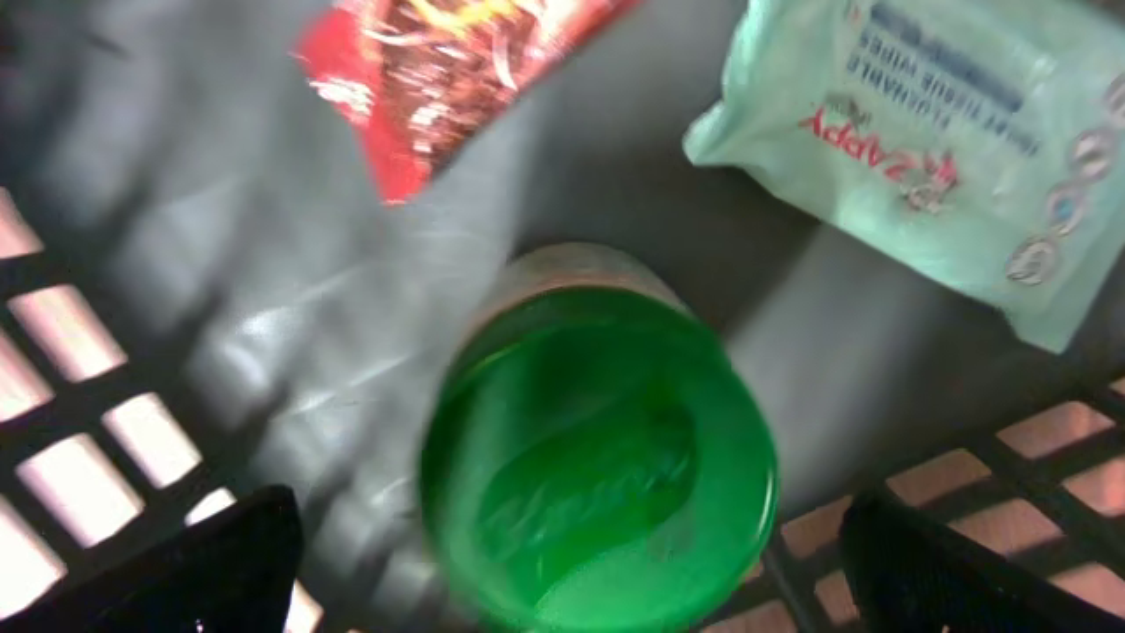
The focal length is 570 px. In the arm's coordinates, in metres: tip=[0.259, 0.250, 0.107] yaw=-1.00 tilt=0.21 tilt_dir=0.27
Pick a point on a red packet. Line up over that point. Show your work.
Red packet: pixel (438, 69)
Going straight down, the gripper lands at: (558, 496)
Error right in the picture ≈ -0.028 m
Error up in the picture ≈ 0.081 m
Picture right, in the arm's axes = (cos(yaw), sin(yaw)) = (cos(-1.00), sin(-1.00)) = (0.540, -0.841)
Picture up, in the arm's axes = (-sin(yaw), cos(yaw)) = (0.841, 0.540)
Move = error right × picture right + error up × picture up = -0.028 × (0.540, -0.841) + 0.081 × (0.841, 0.540) = (0.053, 0.067) m
New position = tip + move = (0.259, 0.250) + (0.053, 0.067) = (0.312, 0.317) m
Distance to move = √(0.053² + 0.067²) = 0.085 m
Lined up to begin with (within 0.02 m)? 0.085 ≥ 0.02, so no
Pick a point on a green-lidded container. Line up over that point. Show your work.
Green-lidded container: pixel (598, 459)
Going straight down, the gripper lands at: (558, 496)
Error right in the picture ≈ 0.007 m
Error up in the picture ≈ 0.007 m
Picture right, in the arm's axes = (cos(yaw), sin(yaw)) = (cos(-1.00), sin(-1.00)) = (0.540, -0.841)
Picture up, in the arm's axes = (-sin(yaw), cos(yaw)) = (0.841, 0.540)
Move = error right × picture right + error up × picture up = 0.007 × (0.540, -0.841) + 0.007 × (0.841, 0.540) = (0.010, -0.002) m
New position = tip + move = (0.259, 0.250) + (0.010, -0.002) = (0.269, 0.248) m
Distance to move = √(0.010² + (-0.002)²) = 0.010 m
Lined up to begin with (within 0.02 m)? 0.010 < 0.02, so yes
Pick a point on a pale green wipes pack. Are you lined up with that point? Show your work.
Pale green wipes pack: pixel (932, 160)
Going straight down, the gripper lands at: (558, 496)
Error right in the picture ≈ 0.099 m
Error up in the picture ≈ 0.060 m
Picture right, in the arm's axes = (cos(yaw), sin(yaw)) = (cos(-1.00), sin(-1.00)) = (0.540, -0.841)
Picture up, in the arm's axes = (-sin(yaw), cos(yaw)) = (0.841, 0.540)
Move = error right × picture right + error up × picture up = 0.099 × (0.540, -0.841) + 0.060 × (0.841, 0.540) = (0.104, -0.051) m
New position = tip + move = (0.259, 0.250) + (0.104, -0.051) = (0.363, 0.199) m
Distance to move = √(0.104² + (-0.051)²) = 0.116 m
Lined up (within 0.02 m)? 0.116 ≥ 0.02, so no
